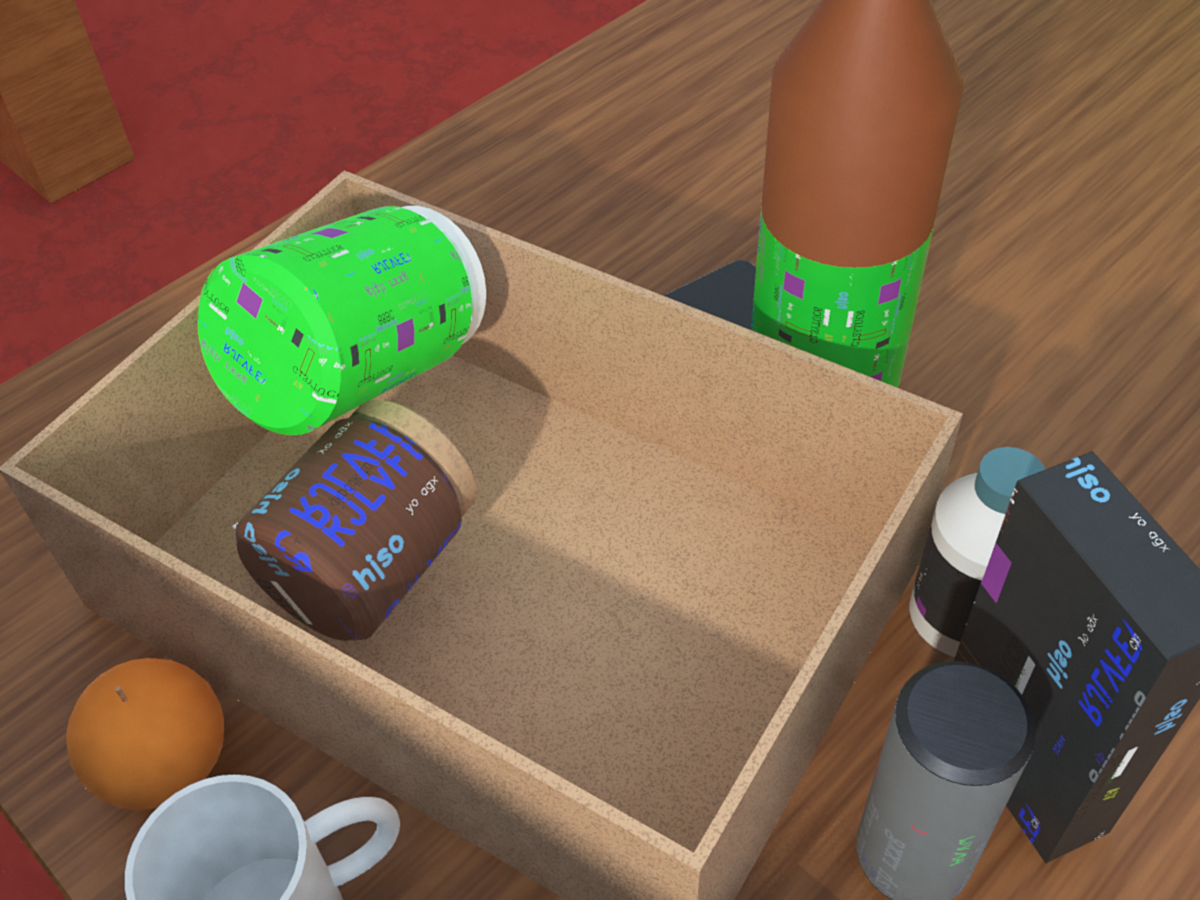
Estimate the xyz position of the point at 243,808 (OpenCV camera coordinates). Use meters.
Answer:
(-0.155, 0.156, 0.551)

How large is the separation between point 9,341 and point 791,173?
1.579 m

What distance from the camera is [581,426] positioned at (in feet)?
2.498

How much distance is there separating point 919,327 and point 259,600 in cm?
43.9

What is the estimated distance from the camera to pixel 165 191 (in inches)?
81.39

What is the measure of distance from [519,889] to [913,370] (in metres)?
0.398

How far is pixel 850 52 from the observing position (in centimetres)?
55.1

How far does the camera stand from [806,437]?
670 mm

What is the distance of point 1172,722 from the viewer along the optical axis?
50.1 cm

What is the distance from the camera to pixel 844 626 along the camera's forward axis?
21.25 inches

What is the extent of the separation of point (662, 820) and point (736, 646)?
0.339ft

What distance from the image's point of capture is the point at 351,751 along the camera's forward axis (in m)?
0.605

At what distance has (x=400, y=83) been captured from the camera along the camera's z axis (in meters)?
2.242

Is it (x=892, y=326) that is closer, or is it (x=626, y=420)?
(x=892, y=326)

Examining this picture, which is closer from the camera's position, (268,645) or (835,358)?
(268,645)

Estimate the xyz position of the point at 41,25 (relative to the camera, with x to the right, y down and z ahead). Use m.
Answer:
(-0.832, -0.632, 1.882)

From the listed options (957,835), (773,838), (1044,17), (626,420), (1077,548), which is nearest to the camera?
(1077,548)
